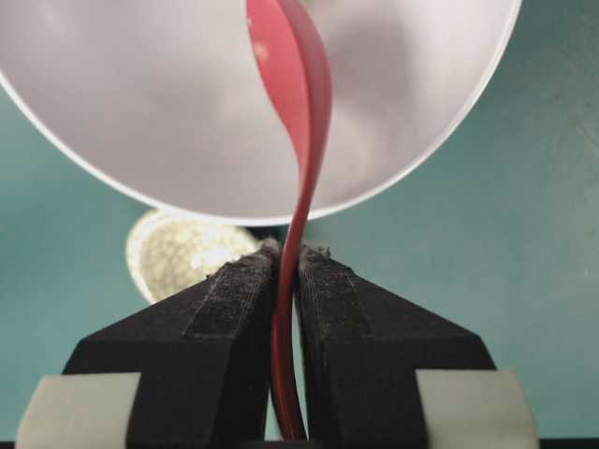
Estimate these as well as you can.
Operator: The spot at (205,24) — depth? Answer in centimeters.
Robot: 21.9 centimeters
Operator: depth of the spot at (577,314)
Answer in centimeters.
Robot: 28.1 centimeters
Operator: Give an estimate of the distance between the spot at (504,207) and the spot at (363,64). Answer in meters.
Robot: 0.094 meters
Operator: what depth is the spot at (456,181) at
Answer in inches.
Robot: 10.0 inches
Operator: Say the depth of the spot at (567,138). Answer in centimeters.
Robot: 24.0 centimeters
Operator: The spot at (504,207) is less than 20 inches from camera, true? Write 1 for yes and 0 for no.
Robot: 1
